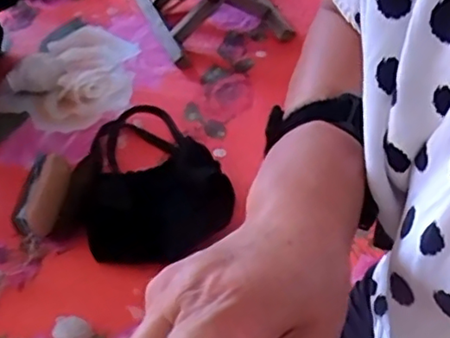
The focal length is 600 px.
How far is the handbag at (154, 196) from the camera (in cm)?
94.4
